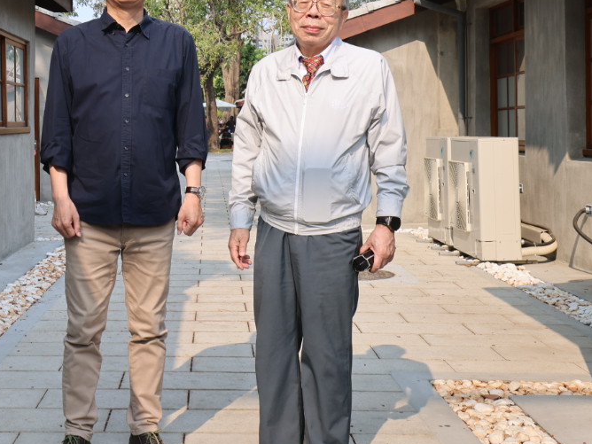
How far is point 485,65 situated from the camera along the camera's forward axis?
1115 cm

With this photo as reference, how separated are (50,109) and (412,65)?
9605 millimetres

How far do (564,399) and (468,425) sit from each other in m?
0.66

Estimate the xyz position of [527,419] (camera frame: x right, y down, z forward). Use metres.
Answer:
(1.02, 0.87, 4.56)

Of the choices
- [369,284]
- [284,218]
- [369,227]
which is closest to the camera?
[284,218]

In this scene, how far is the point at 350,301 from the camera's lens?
3427 millimetres

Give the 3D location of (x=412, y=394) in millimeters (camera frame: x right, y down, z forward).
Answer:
(551, 830, 4877)

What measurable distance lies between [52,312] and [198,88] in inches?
139

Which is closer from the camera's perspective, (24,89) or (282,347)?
(282,347)

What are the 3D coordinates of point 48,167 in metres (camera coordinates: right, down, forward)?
(-0.92, -0.20, 3.49)

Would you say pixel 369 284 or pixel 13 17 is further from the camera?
pixel 13 17

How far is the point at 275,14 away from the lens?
3331cm

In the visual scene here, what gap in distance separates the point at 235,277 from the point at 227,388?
12.1 ft

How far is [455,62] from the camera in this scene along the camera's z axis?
12.0 metres

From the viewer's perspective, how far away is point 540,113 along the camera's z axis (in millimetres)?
9061

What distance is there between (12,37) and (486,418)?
7.60 m

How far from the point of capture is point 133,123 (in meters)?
3.46

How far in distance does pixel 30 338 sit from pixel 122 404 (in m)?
1.62

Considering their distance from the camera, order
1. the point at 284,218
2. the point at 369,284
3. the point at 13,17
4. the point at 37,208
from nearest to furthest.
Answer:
the point at 284,218 → the point at 369,284 → the point at 13,17 → the point at 37,208

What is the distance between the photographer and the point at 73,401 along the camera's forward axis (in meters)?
3.58

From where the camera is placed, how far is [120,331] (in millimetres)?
6130

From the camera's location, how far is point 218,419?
14.2 feet
